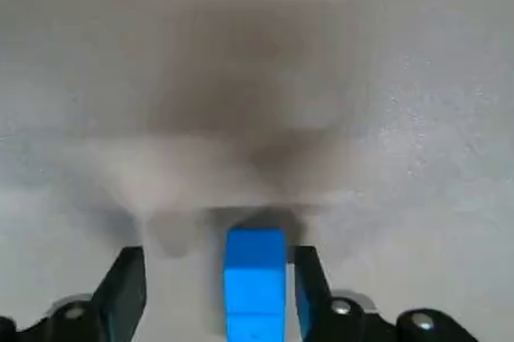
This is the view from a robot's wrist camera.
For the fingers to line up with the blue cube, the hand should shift 1 centimeter to the right.
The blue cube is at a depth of 13 centimeters.
